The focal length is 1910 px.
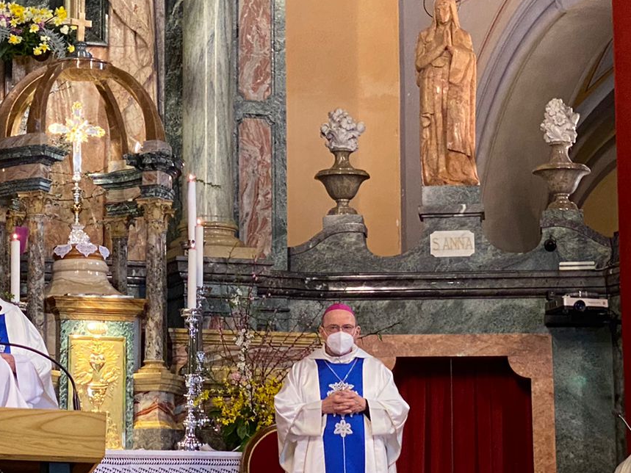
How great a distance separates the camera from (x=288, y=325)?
12.4 m

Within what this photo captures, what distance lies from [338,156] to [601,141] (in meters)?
5.41

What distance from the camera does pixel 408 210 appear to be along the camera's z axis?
16.2m

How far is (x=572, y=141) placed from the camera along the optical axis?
1284cm

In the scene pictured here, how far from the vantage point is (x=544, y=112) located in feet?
50.8

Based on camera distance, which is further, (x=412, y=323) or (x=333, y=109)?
(x=333, y=109)

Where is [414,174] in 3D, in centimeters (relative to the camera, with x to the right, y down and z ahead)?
(84, -53, 1627)

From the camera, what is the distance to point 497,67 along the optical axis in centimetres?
1614

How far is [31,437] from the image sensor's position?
428cm

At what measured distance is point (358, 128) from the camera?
498 inches

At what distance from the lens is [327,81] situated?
16.6 meters

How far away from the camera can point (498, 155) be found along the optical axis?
16.4m

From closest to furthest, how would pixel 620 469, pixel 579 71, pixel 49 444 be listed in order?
1. pixel 49 444
2. pixel 620 469
3. pixel 579 71

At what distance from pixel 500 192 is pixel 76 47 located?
17.1ft

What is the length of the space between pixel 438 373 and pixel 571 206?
141 centimetres

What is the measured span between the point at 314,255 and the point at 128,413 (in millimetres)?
2237

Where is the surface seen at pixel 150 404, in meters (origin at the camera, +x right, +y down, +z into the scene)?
(-0.92, 0.94, 10.70)

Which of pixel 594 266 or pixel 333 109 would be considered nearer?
pixel 594 266

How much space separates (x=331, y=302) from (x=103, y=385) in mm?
2210

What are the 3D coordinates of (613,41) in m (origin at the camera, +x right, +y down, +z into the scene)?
(1.89, -1.24, 12.23)

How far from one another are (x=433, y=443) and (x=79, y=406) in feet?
12.9

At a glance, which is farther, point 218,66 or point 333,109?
point 333,109

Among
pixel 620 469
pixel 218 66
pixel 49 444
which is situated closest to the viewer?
pixel 49 444
